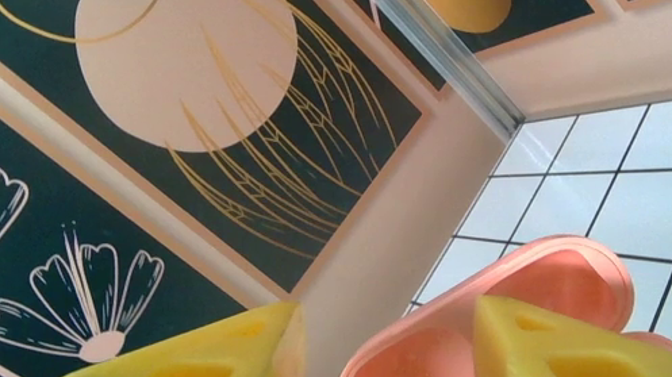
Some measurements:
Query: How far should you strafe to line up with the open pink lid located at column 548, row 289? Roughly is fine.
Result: right: 3 cm
